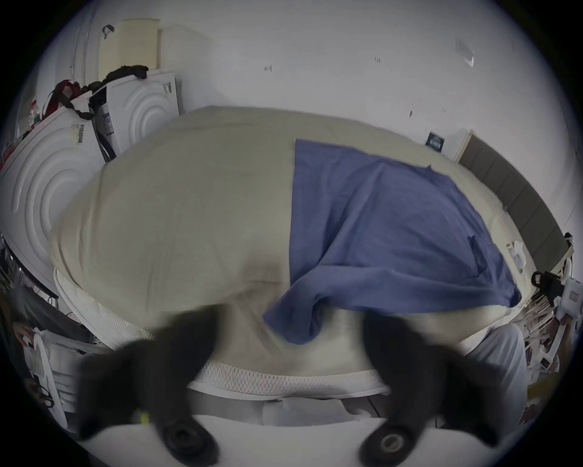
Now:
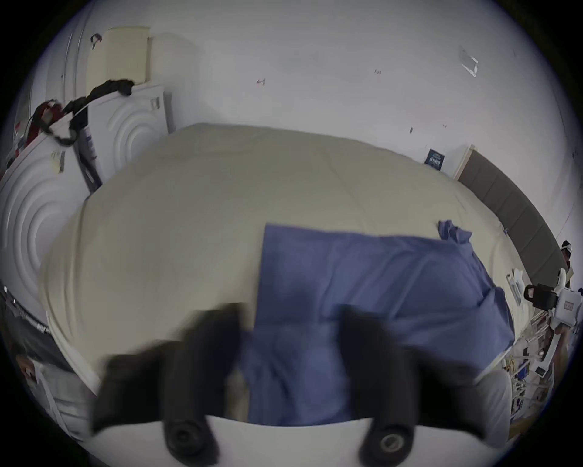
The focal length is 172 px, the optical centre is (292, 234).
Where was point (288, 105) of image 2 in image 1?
[294, 88]
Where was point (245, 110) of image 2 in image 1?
[253, 94]
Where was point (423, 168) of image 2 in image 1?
[422, 147]
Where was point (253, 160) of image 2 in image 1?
[265, 129]
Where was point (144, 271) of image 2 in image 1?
[170, 203]
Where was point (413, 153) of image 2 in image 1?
[413, 135]
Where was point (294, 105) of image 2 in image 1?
[299, 88]
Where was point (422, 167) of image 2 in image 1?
[422, 146]
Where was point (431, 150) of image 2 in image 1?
[431, 133]
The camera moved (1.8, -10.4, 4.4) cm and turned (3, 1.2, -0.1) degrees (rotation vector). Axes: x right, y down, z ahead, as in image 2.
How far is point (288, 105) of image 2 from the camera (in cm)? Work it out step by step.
Match in image 1: (294, 88)
Lens distortion: too large to triangulate
Depth by eye ≈ 80.3 cm
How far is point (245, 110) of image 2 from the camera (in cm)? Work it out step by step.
Match in image 1: (253, 94)
Lens distortion: too large to triangulate
Depth by eye ≈ 82.7 cm
